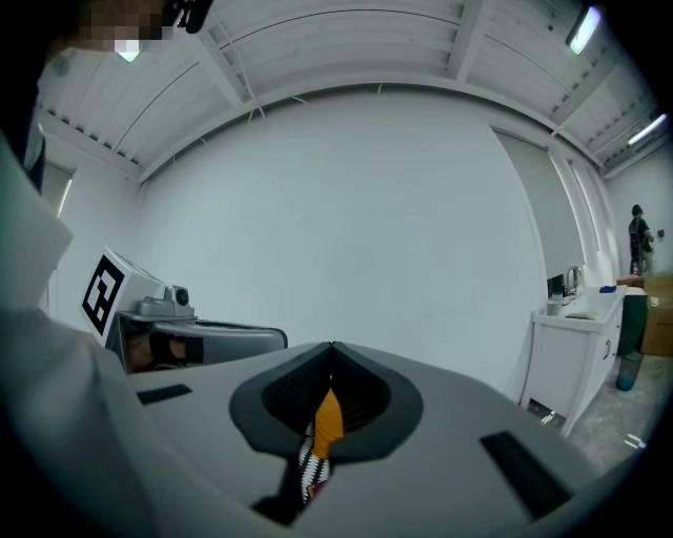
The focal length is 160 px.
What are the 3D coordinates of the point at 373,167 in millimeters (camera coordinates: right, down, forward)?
(239, -598, 854)

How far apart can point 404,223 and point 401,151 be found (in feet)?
1.674

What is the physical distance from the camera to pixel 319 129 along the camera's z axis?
95.8cm

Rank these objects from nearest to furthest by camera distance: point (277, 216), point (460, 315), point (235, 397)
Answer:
point (235, 397) → point (460, 315) → point (277, 216)

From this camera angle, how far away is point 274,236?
0.892m

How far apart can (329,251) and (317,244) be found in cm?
8.2

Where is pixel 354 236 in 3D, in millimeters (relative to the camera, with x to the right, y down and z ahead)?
(108, -154, 821)

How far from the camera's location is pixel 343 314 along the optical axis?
0.782 meters

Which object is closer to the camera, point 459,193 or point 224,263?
point 459,193

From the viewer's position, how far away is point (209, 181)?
106.5 cm

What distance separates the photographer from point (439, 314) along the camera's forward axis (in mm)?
706

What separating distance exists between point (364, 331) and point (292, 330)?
38.1 cm

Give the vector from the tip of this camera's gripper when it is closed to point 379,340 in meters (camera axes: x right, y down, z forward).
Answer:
(0.232, 0.324, 0.631)

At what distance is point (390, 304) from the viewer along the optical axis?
75.2 cm

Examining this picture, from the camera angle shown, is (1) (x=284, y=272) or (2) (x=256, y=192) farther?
(2) (x=256, y=192)

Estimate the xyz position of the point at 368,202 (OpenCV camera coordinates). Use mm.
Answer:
(190, -355, 832)

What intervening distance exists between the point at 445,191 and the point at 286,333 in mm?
1223

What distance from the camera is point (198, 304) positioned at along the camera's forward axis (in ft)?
3.073

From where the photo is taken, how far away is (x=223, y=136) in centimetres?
113.6

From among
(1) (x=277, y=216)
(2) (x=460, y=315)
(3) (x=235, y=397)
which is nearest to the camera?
(3) (x=235, y=397)

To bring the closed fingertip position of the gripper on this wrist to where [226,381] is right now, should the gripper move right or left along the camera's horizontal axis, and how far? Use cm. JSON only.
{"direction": "left", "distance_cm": 3.5}

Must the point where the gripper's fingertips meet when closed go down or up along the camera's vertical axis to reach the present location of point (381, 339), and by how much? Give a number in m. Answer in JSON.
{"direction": "down", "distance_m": 0.318}

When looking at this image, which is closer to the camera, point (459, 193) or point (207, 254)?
point (459, 193)

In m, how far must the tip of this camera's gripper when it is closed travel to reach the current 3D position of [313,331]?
0.753

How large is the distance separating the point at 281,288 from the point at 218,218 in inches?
29.64

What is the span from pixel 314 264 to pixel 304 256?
0.240ft

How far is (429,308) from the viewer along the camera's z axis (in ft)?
2.356
